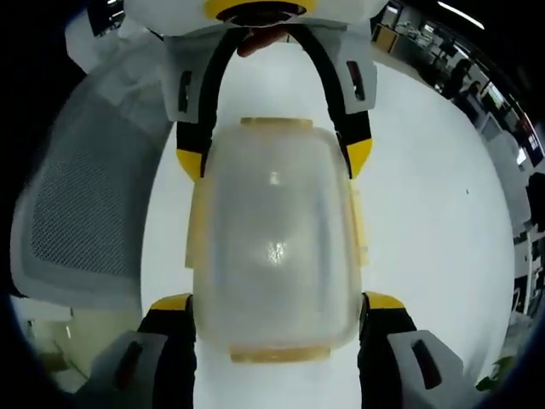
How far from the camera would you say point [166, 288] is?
Depth: 0.157 m.
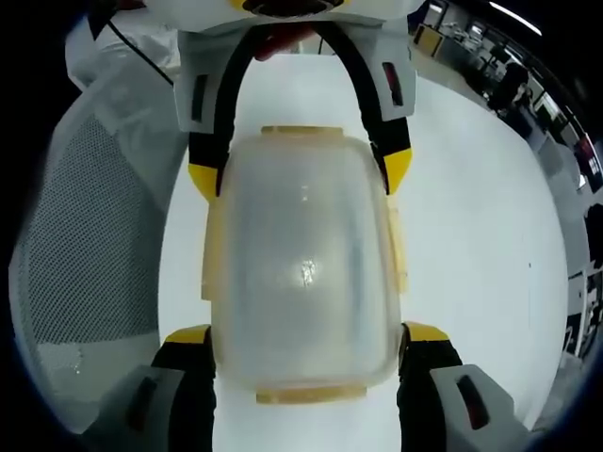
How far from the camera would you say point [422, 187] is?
Depth: 0.212 m.
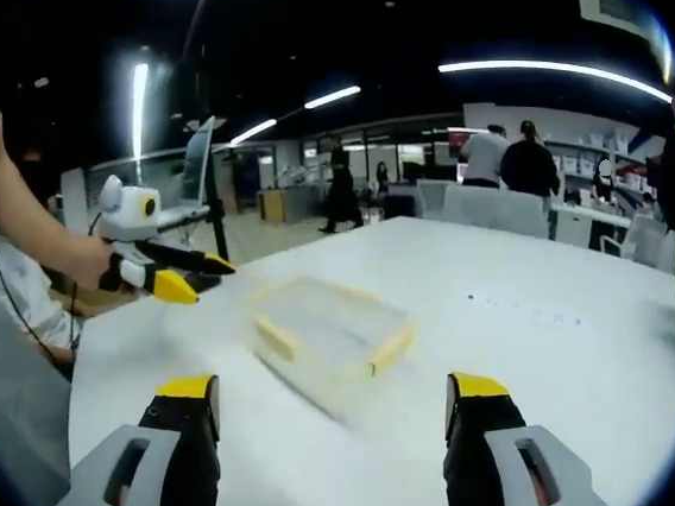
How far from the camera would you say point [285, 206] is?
Depth: 4.761 m.
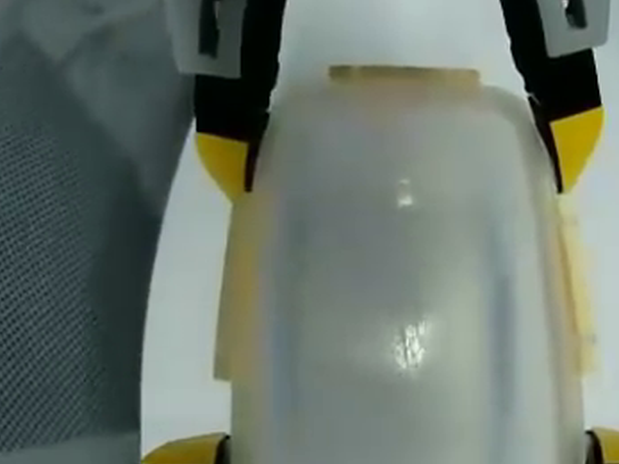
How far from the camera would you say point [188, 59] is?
Depth: 0.115 m.
